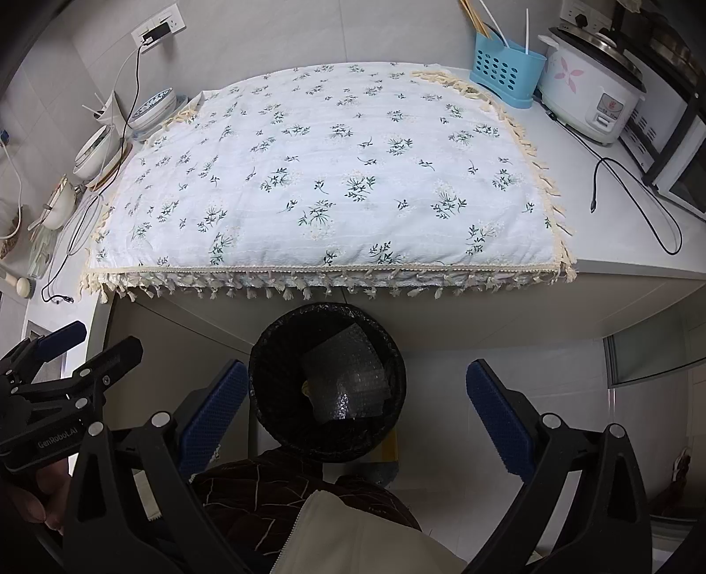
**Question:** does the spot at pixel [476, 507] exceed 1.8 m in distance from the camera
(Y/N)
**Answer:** N

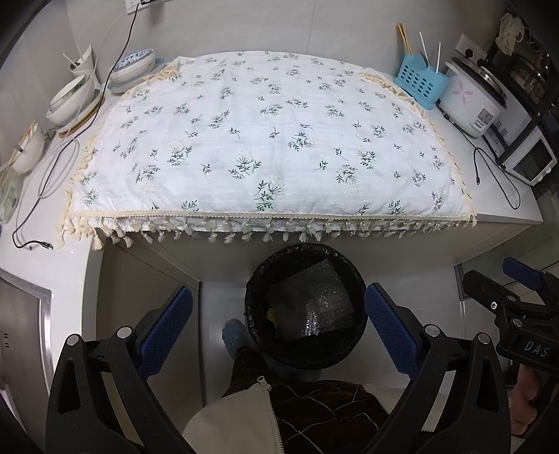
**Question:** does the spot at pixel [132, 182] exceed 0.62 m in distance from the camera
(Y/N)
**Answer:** N

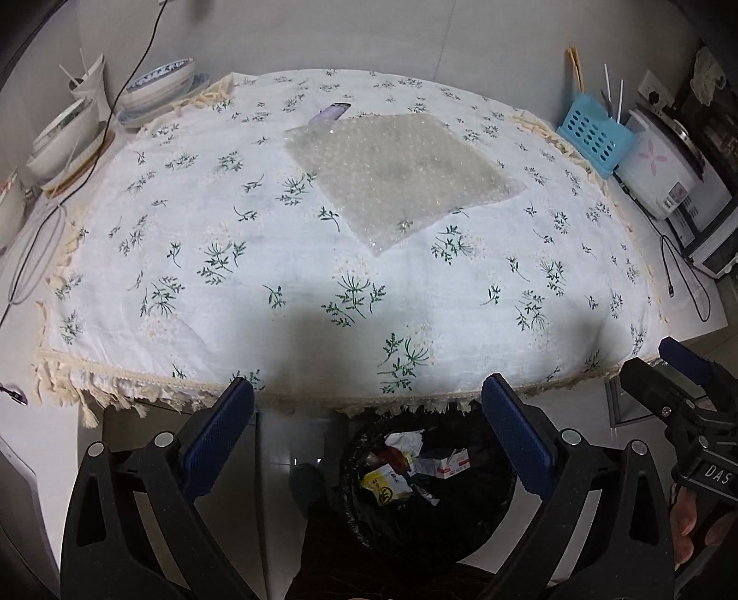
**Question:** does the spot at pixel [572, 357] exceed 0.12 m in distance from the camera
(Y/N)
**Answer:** Y

